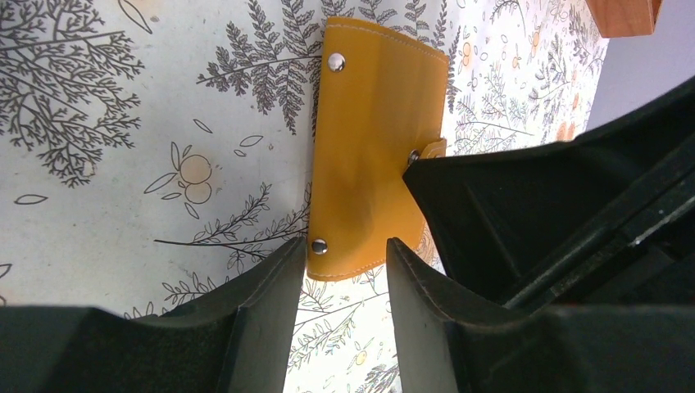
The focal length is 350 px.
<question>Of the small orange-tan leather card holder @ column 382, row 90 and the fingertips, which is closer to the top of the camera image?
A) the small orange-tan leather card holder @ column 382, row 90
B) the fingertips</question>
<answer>A</answer>
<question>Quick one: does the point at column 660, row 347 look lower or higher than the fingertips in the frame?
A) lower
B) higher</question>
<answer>A</answer>
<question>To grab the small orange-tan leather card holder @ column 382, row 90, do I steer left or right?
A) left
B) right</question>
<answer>B</answer>
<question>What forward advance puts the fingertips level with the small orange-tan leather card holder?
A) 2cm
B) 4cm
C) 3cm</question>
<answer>B</answer>
